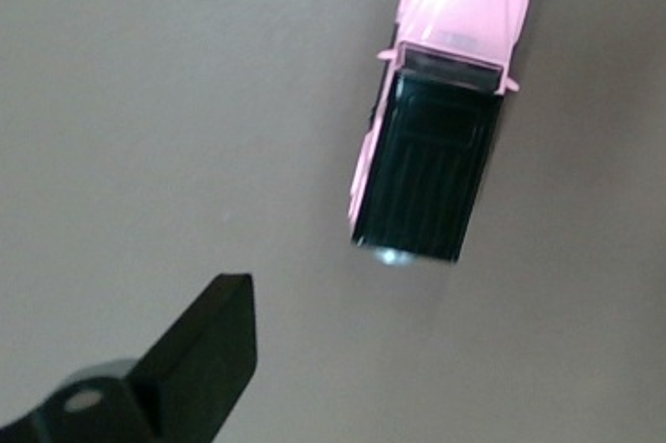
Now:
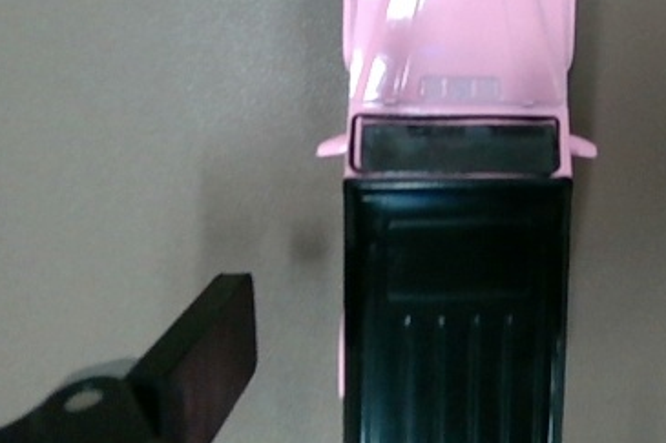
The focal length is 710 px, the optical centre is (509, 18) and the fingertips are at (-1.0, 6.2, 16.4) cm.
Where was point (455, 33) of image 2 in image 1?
[460, 12]
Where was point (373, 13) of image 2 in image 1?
out of view
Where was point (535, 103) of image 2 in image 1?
[493, 56]
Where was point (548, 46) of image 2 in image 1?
[506, 30]
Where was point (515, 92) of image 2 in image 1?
[484, 49]
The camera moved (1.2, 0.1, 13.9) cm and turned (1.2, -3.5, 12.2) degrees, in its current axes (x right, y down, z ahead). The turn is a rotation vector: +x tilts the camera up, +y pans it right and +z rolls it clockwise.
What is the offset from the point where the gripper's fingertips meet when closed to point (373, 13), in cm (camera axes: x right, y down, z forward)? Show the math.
Same point in image 1: out of view, so can't triangulate
Depth by eye ≈ 14.6 cm
Right of the camera = (x - centre x) · depth / focal length = (373 - 509) · 14.6 / 710 = -2.8 cm
Down from the camera = (y - centre y) · depth / focal length = (13 - 18) · 14.6 / 710 = -0.1 cm
Offset = (right, down, depth) - fingertips = (-2.8, -0.1, 14.6) - (-1.0, 6.2, 16.4) = (-1.8, -6.3, -1.8) cm
If I closed now, would that point be between the fingertips? no
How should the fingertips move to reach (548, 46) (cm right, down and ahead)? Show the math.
Same point in image 1: (506, 30)
Lens distortion: small, but the parallax is too slight for a reliable depth
Depth by eye ≈ 14.9 cm
Right of the camera = (x - centre x) · depth / focal length = (548 - 509) · 14.9 / 710 = 0.8 cm
Down from the camera = (y - centre y) · depth / focal length = (46 - 18) · 14.9 / 710 = 0.6 cm
Offset = (right, down, depth) - fingertips = (0.8, 0.6, 14.9) - (-1.0, 6.2, 16.4) = (1.8, -5.6, -1.5) cm
If I closed now, would that point be between the fingertips? no
